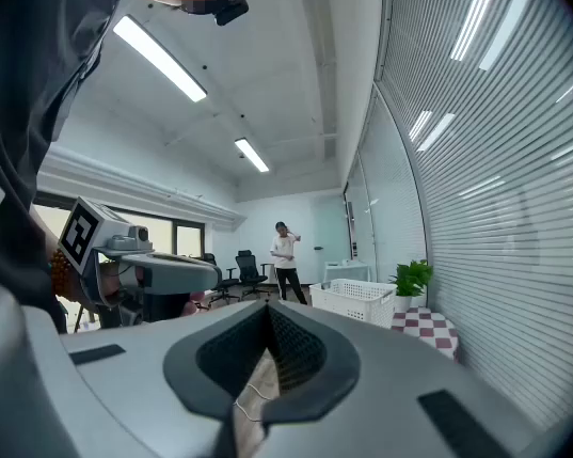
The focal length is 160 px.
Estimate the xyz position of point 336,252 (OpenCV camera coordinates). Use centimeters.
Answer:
(124.8, 58.3, 395.1)

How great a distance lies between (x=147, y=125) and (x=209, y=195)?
6.662 feet

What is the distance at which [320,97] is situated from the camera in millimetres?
2227

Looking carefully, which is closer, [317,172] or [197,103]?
[197,103]

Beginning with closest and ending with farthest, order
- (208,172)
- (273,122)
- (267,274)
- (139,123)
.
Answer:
(139,123) < (273,122) < (208,172) < (267,274)

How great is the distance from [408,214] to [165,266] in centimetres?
135.1

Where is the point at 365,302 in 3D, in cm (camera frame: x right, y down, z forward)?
(28.2, 26.0, 52.5)

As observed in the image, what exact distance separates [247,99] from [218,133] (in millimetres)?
950

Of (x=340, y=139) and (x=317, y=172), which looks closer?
(x=340, y=139)

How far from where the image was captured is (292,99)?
2.359 meters

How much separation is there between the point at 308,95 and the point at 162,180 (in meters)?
2.925

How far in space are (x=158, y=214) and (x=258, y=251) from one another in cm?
271.5

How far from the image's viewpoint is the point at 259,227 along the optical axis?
448.1 cm

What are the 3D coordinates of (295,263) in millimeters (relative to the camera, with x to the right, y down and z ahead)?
(143, 560, 2630)

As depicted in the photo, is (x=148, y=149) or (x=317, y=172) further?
(x=317, y=172)

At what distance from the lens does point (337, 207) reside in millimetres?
4091

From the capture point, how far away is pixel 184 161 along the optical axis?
2809 mm

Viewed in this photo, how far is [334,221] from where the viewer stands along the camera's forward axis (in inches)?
159.97

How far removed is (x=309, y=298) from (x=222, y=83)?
4159 millimetres

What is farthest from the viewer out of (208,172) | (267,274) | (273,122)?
(267,274)

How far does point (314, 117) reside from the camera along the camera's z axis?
8.850 ft

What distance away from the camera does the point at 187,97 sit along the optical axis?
1.792 metres

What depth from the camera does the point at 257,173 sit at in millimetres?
4692
